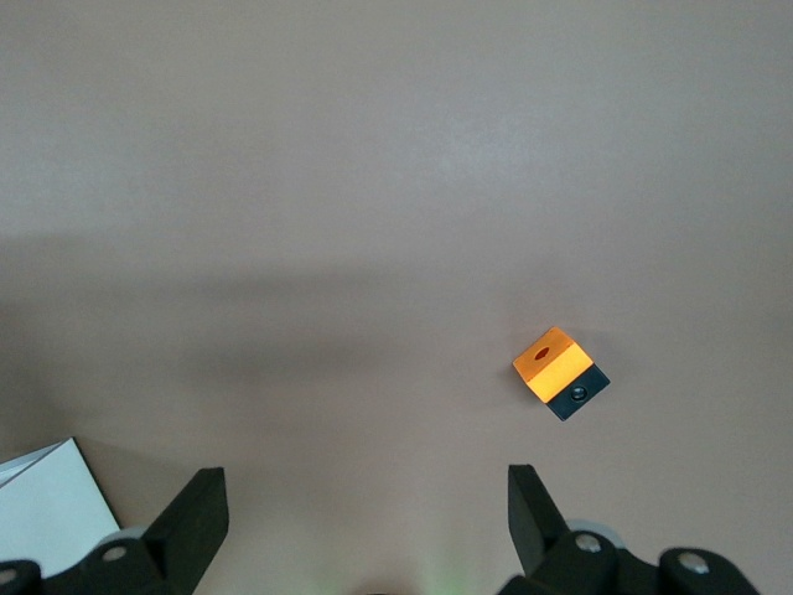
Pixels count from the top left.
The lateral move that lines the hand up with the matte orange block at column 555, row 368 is 7 in right.
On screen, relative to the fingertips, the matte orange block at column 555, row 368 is higher.
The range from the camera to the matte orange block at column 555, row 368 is 21 in.
